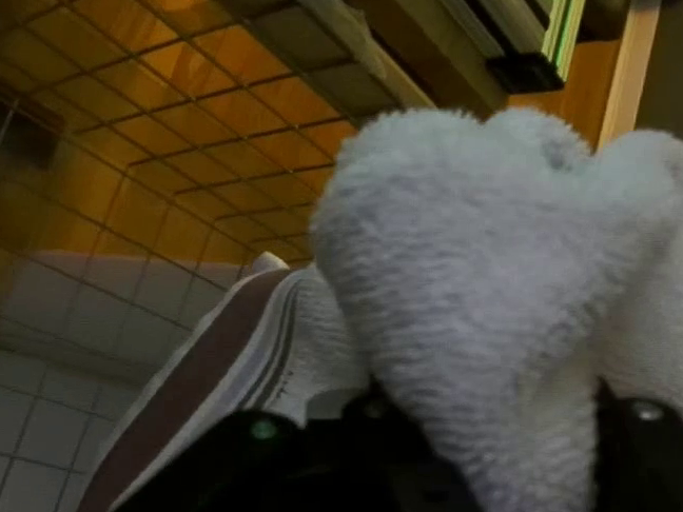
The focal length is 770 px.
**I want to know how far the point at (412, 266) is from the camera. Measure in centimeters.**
11.8 cm

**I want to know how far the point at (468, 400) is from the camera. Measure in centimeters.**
11.3 cm

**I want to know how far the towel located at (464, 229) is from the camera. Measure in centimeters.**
11.8 cm

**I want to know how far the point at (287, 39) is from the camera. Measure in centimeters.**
29.1 cm

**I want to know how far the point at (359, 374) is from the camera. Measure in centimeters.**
14.3 cm

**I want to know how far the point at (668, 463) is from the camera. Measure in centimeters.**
10.5 cm

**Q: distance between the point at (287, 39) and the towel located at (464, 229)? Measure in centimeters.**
19.3 cm

